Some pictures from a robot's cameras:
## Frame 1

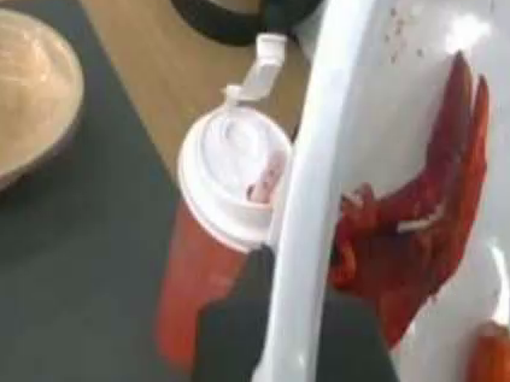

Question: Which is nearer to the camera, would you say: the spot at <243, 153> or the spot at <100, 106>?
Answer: Going with the spot at <243, 153>.

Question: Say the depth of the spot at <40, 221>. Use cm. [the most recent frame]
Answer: It's 54.3 cm away.

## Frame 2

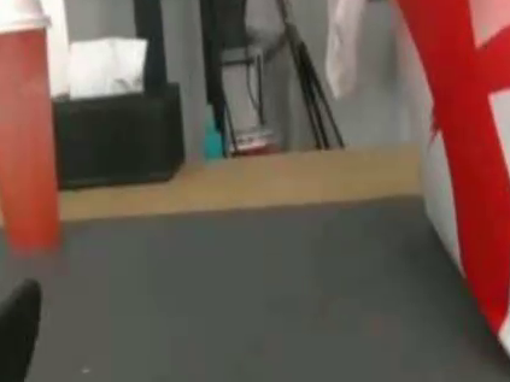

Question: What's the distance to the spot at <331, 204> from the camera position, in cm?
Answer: Its depth is about 67.5 cm.

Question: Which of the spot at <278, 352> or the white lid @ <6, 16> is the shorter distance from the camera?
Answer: It's the spot at <278, 352>.

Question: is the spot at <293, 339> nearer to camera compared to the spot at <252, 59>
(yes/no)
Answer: yes

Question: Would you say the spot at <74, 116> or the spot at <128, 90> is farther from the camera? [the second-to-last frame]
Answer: The spot at <128, 90>, by depth.

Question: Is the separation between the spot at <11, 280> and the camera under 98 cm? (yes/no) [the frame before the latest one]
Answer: yes

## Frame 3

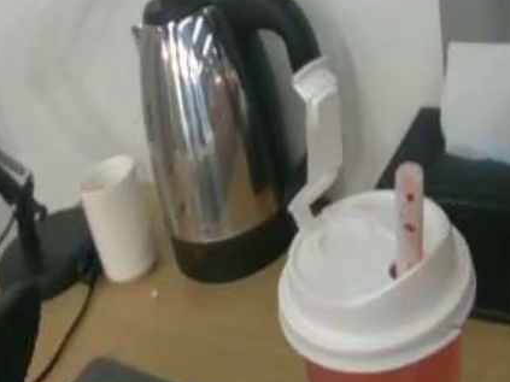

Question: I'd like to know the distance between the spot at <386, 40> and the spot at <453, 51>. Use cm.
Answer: Close to 8.9 cm.

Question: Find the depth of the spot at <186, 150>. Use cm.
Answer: 60.3 cm, roughly.

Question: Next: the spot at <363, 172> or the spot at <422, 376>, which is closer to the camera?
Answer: The nearer one is the spot at <422, 376>.

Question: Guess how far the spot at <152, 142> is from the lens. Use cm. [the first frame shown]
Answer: About 63.6 cm from the camera.

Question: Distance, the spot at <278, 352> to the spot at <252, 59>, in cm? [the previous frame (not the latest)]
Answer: Around 175.2 cm.

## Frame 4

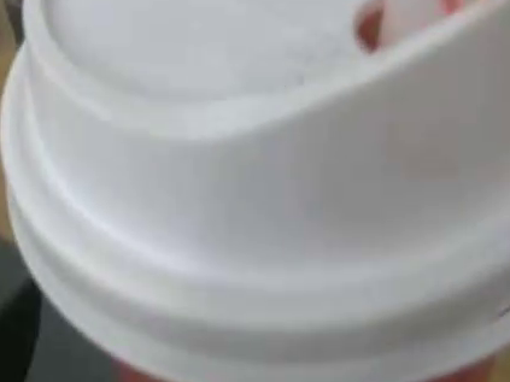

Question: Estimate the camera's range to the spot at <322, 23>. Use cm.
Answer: Roughly 7.3 cm.

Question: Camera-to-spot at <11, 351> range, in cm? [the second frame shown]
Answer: Roughly 10.4 cm from the viewpoint.

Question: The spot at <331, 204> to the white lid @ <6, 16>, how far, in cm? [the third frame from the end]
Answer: 37.5 cm

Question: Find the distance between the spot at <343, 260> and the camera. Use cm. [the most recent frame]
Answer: 6.0 cm.

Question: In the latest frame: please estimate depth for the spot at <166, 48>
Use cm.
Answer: Estimated at 7.4 cm.

